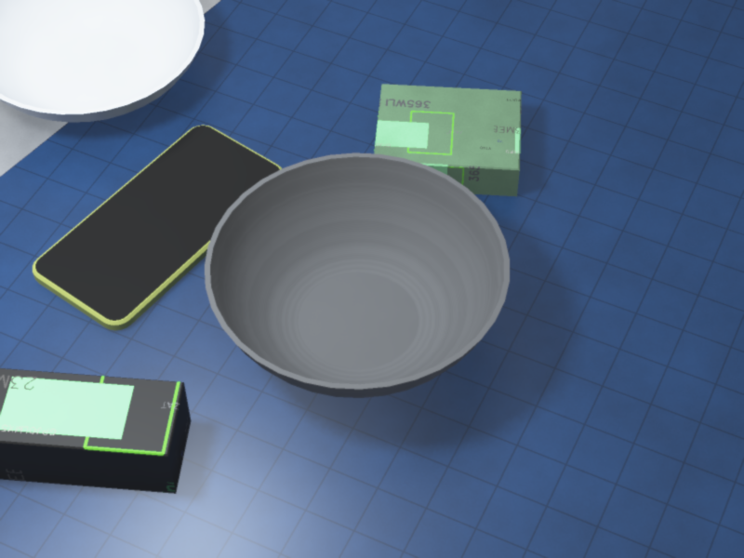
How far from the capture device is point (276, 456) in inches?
31.03

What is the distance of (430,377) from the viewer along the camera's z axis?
76.2cm

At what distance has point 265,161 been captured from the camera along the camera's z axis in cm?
91.3

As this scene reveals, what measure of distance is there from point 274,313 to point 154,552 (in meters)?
0.157

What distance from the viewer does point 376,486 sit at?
0.776m

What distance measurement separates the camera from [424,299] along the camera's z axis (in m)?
0.848

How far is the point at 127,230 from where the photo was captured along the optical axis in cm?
87.8

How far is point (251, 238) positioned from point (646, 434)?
24.5 centimetres

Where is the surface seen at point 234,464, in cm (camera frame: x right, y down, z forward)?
(-7.3, 9.8, 78.5)

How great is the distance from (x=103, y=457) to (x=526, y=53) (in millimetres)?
412

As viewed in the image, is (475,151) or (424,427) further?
(475,151)

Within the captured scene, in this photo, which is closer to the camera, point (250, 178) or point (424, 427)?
point (424, 427)

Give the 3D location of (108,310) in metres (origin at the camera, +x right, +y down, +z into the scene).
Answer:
(-0.150, 0.018, 0.840)

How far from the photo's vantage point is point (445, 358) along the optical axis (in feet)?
2.627

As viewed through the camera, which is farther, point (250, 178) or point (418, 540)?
point (250, 178)

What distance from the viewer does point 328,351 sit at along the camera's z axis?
0.826 meters

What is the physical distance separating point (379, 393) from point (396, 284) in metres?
0.110
